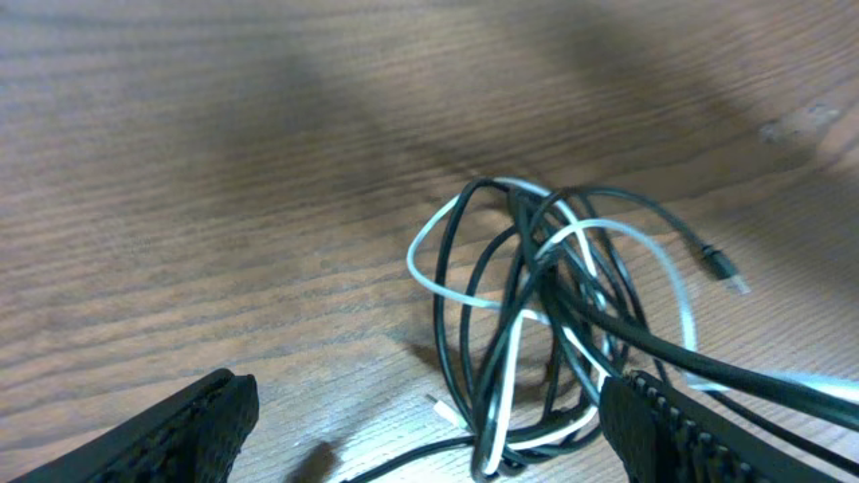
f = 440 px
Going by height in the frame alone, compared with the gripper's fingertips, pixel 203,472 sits lower.
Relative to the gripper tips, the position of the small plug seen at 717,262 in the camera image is higher.
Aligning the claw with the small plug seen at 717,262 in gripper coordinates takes 193 mm to the right and 69 mm down.
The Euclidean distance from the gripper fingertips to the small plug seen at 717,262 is 277 mm.
